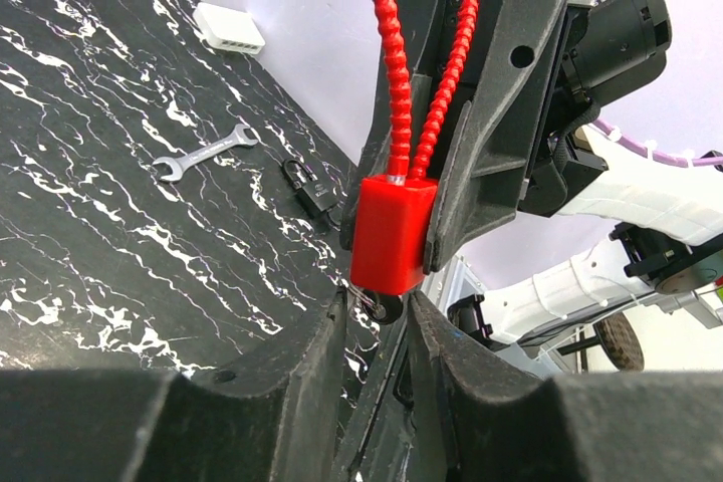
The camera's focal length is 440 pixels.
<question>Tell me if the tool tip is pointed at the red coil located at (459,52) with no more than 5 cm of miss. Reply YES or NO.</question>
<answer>NO.</answer>
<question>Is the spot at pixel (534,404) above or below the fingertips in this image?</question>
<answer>The spot at pixel (534,404) appears below the fingertips in the image.</answer>
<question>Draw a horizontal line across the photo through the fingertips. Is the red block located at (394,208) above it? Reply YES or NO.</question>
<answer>YES.</answer>
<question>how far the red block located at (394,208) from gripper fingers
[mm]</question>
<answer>The red block located at (394,208) is 44 mm away.</answer>
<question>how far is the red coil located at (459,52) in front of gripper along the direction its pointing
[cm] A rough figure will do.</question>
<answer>5 cm forward.</answer>
